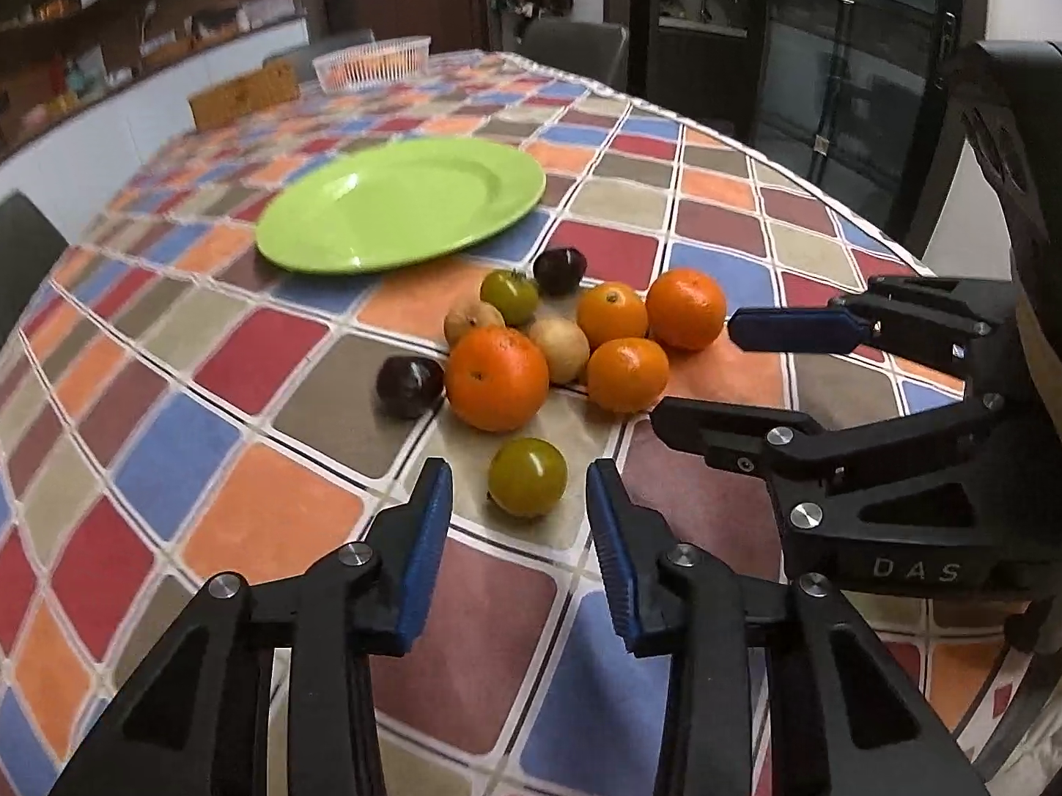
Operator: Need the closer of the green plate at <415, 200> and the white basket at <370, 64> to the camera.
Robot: green plate
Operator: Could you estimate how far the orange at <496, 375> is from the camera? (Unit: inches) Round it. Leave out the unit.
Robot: 6
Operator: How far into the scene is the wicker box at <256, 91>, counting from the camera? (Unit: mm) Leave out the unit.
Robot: 726
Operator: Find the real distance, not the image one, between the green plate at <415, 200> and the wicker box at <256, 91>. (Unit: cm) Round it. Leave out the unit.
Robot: 78
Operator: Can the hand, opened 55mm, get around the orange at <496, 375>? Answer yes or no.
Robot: yes
